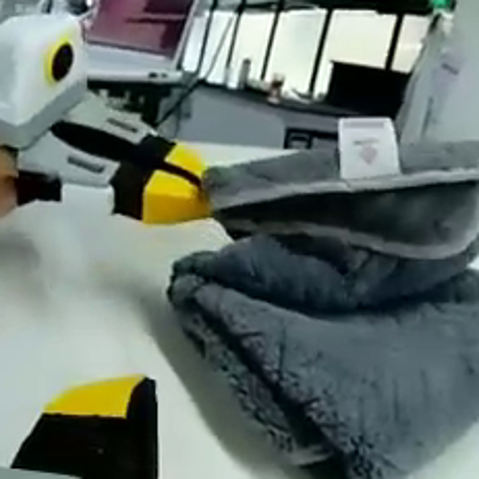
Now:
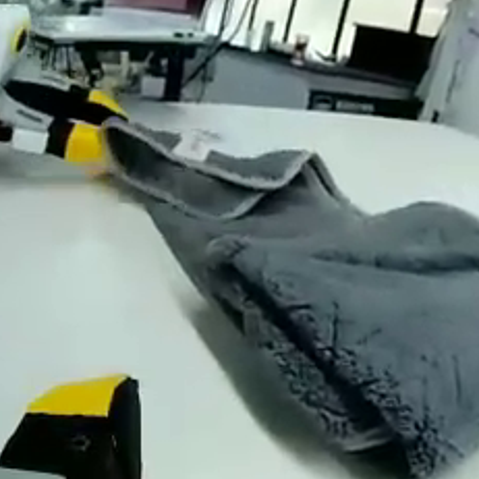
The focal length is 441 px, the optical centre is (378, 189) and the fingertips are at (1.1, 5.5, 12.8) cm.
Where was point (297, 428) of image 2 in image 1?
[248, 443]
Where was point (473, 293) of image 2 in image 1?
[420, 322]
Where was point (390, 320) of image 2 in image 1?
[334, 346]
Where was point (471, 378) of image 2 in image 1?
[411, 400]
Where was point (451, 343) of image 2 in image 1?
[392, 367]
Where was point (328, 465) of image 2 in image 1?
[276, 477]
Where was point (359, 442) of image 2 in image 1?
[304, 457]
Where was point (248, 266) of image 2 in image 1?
[208, 299]
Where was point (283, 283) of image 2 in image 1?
[237, 313]
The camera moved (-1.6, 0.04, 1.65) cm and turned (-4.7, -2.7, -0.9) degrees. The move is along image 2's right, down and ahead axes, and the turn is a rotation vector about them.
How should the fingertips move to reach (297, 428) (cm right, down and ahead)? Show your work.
Match in image 1: (248, 443)
Lens distortion: too large to triangulate
Estimated depth ≈ 16.2 cm
Right of the camera ≈ -3.4 cm
Down from the camera ≈ 10.0 cm
Offset = (right, down, depth) − fingertips = (-3.4, 10.0, 16.2) − (1.1, 5.5, 12.8) = (-4.5, 4.5, 3.4) cm
Between the fingers? no
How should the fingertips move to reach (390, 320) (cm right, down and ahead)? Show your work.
Match in image 1: (334, 346)
Lens distortion: too large to triangulate
Estimated depth ≈ 17.0 cm
Right of the camera ≈ 0.5 cm
Down from the camera ≈ 5.2 cm
Offset = (right, down, depth) − fingertips = (0.5, 5.2, 17.0) − (1.1, 5.5, 12.8) = (-0.6, -0.3, 4.2) cm
Between the fingers? no
